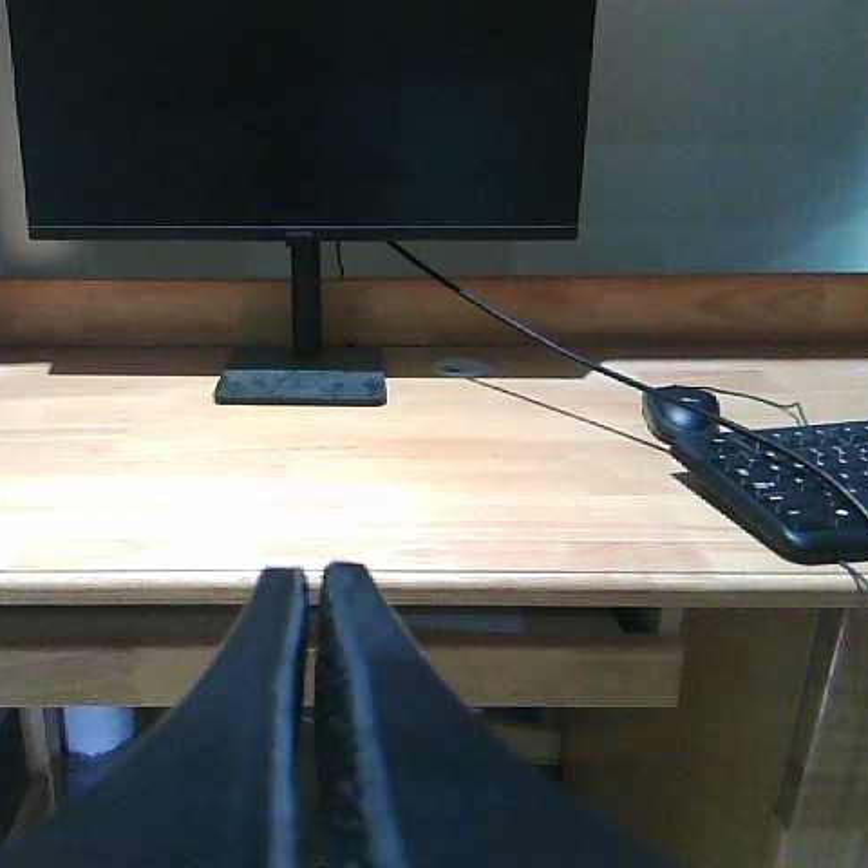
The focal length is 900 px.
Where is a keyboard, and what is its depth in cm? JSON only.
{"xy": [803, 481], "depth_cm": 63.4}
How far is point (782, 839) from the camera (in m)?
0.664
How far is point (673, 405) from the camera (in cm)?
77.7
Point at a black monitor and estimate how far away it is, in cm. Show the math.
Pixel: (301, 120)
Opposite edges: (26, 202), (579, 202)
Apparent size = 579 - 26 = 553 px
Actual size ≈ 52.2 cm
Distance = focal length · actual size / apparent size = 900 · 52.2 / 553 = 85.0 cm
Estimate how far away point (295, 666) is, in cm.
8.5
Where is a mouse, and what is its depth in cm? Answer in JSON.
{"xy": [682, 413], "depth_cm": 76.6}
